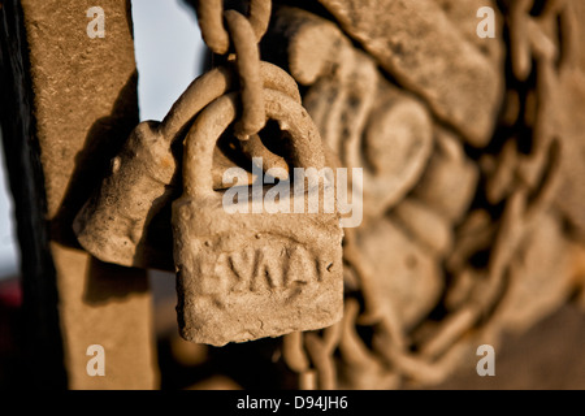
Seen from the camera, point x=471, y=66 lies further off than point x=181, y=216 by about eight centimetres.
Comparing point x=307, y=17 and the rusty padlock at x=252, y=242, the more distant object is point x=307, y=17.
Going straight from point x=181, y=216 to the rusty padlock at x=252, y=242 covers two centimetres.
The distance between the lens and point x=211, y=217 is twenty-two centimetres.
